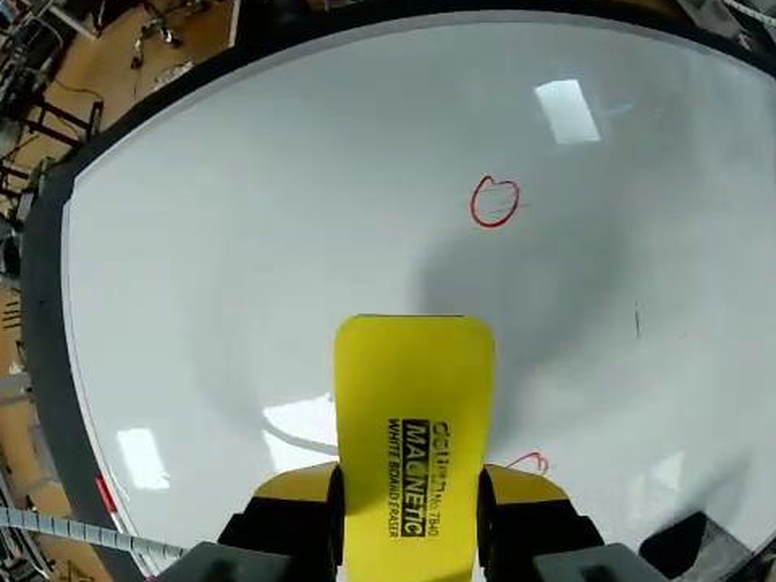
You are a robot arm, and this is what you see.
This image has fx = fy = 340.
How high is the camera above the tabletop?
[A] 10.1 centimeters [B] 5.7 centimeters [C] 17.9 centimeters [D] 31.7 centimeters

C

